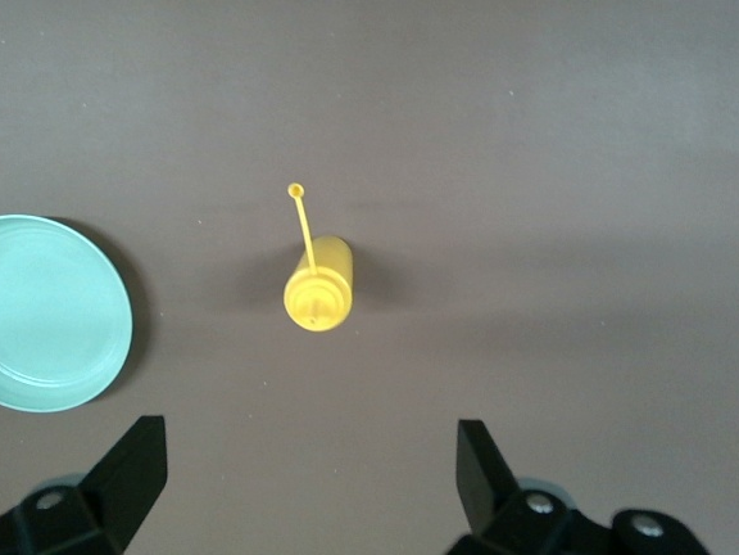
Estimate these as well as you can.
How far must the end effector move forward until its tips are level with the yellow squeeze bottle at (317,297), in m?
0.174
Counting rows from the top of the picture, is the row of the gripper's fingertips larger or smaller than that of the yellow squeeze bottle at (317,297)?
larger
